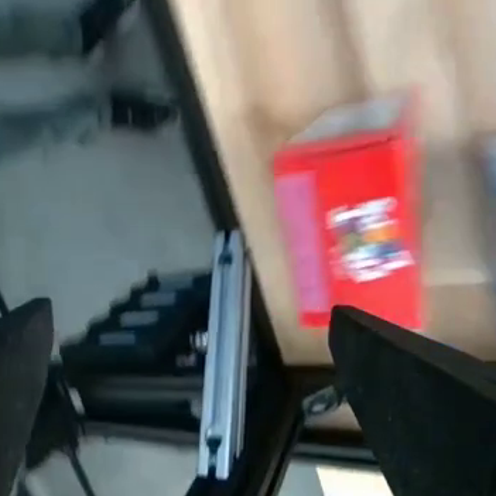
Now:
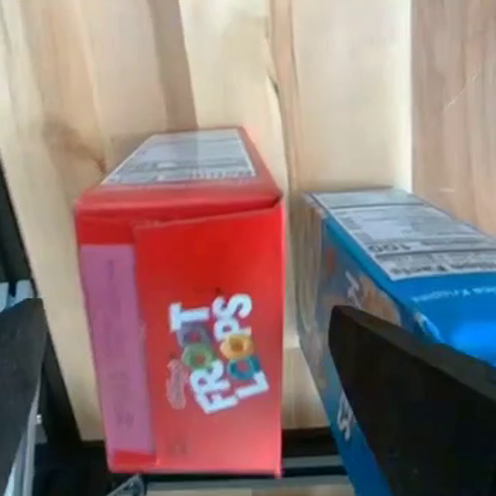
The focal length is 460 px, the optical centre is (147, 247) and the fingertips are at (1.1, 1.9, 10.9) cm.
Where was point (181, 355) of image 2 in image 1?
[340, 242]
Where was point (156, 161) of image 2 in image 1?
[330, 123]
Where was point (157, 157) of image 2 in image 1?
[332, 120]
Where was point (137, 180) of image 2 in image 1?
[310, 136]
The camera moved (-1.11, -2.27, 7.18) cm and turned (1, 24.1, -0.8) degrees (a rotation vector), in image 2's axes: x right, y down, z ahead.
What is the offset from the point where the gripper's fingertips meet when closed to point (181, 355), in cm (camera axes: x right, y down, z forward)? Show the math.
Match in image 1: (340, 242)
Lens distortion: small
Corrected for the turn = (340, 242) rotated by (-1, -24.1, 0.8) degrees = (136, 251)
Shift in y = 251 - 355 = -104 px
Pixels from centre = 251 - 247 = 4 px
Depth = (focal length · move down - pixels from centre · move ahead) / shift = (460 · (-2.27) - 4 · 7.18) / (-104) = (-1044.2 - 28.72) / (-104) = -1072.92 / (-104) = 10.3 cm
Right of the camera = (x - centre x) · depth / focal length = (181 - 147) · 10.3 / 460 = 0.8 cm
Down from the camera = (y - centre y) · depth / focal length = (355 - 247) · 10.3 / 460 = 2.4 cm
Offset = (right, down, depth) - fingertips = (0.8, 2.4, 10.3) - (1.1, 1.9, 10.9) = (-0.3, 0.5, -0.6) cm
If I closed now, would that point be between the fingertips? yes
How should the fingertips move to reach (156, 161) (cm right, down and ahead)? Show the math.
Match in image 1: (330, 123)
Lens distortion: small
Corrected for the turn = (330, 123) rotated by (-1, -24.1, 0.8) degrees = (129, 141)
Shift in x = 129 - 156 = -27 px
Pixels from centre = 129 - 147 = -18 px
Depth = (focal length · move right - pixels from centre · move ahead) / shift = (460 · (-1.11) - (-18) · 7.18) / (-27) = (-510.6 - (-129.24)) / (-27) = -381.36 / (-27) = 14.1 cm
Right of the camera = (x - centre x) · depth / focal length = (156 - 147) · 14.1 / 460 = 0.3 cm
Down from the camera = (y - centre y) · depth / focal length = (161 - 247) · 14.1 / 460 = -2.6 cm
Offset = (right, down, depth) - fingertips = (0.3, -2.6, 14.1) - (1.1, 1.9, 10.9) = (-0.8, -4.5, 3.2) cm
If I closed now, would that point be between the fingertips? no
